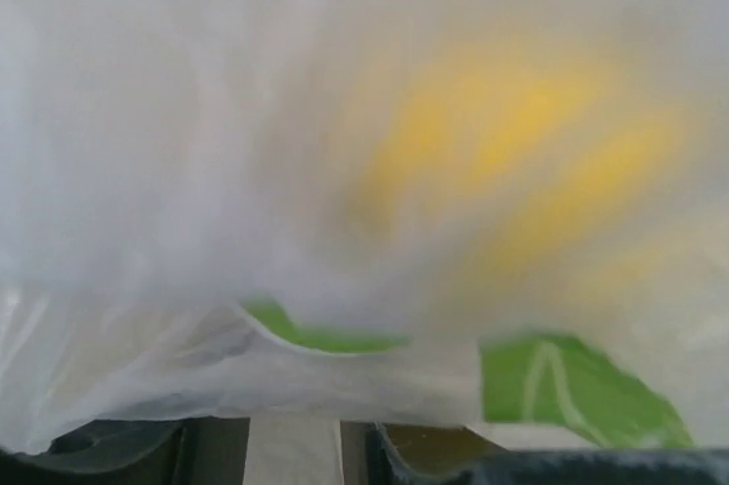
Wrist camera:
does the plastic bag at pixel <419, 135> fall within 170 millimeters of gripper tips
Yes.

